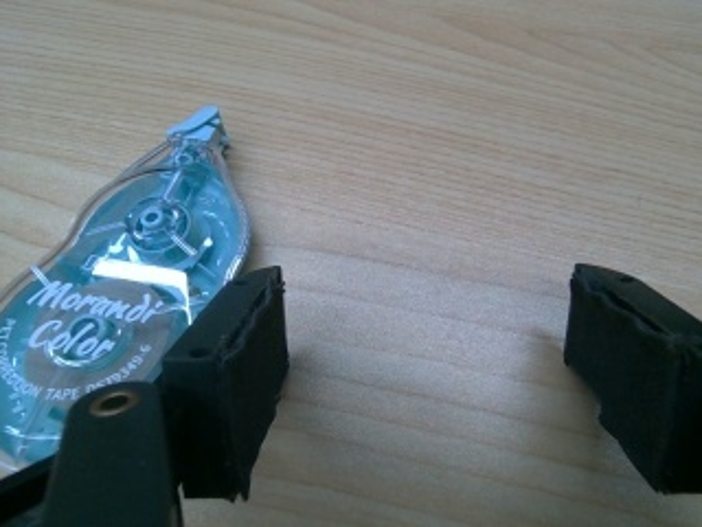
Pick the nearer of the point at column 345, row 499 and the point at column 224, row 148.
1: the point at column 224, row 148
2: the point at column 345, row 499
2

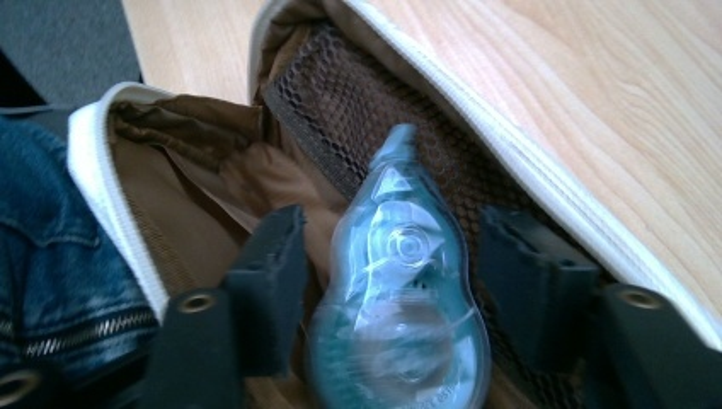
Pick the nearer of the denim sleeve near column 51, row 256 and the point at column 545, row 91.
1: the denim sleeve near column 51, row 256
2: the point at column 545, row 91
1

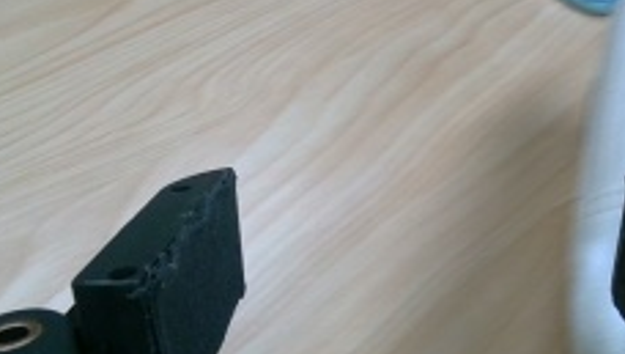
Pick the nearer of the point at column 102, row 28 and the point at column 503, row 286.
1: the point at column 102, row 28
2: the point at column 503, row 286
2

